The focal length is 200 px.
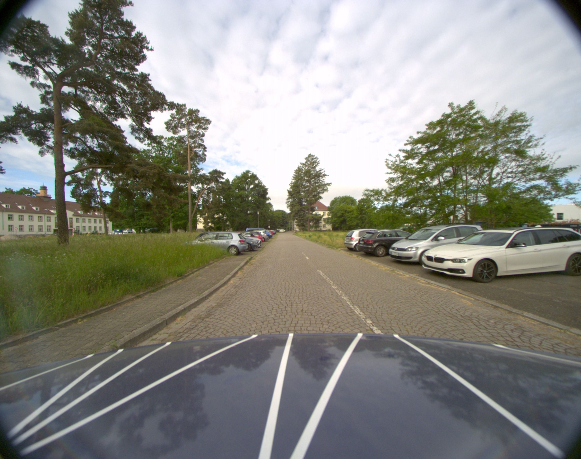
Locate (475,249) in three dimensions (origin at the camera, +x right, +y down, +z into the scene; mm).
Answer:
(5695, 557, 6326)

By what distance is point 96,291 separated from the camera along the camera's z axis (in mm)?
4237

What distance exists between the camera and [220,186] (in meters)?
58.3

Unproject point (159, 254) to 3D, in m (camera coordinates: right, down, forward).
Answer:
(-4.16, 0.70, 6.43)

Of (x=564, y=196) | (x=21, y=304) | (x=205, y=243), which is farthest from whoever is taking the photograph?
(x=564, y=196)

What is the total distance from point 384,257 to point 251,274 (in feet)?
23.2

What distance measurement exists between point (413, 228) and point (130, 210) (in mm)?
85843

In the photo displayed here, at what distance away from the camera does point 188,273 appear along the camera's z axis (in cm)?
713

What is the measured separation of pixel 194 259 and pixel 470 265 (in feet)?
30.4

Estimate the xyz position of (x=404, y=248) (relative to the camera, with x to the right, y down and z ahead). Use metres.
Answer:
(4.74, 0.70, 8.58)

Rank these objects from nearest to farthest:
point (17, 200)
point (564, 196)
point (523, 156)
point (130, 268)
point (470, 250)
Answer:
point (130, 268) < point (470, 250) < point (564, 196) < point (523, 156) < point (17, 200)

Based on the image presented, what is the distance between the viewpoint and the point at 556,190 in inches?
494

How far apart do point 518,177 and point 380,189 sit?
8.85 m

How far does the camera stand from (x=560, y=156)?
15.2m

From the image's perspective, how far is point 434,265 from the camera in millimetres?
6315

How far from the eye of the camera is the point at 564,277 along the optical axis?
5.86 m

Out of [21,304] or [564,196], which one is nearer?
[21,304]

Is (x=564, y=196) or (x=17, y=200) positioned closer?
(x=564, y=196)

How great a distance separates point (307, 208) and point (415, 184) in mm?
59487

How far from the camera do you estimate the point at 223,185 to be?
58789mm

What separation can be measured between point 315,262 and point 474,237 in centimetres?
608

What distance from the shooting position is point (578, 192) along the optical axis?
468 inches

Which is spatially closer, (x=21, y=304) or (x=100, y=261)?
(x=21, y=304)
